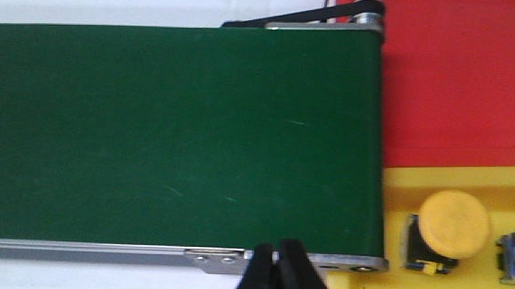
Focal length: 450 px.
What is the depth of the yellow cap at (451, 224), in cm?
23.1
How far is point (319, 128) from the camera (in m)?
0.274
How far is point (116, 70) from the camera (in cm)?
29.6
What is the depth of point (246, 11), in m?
0.398
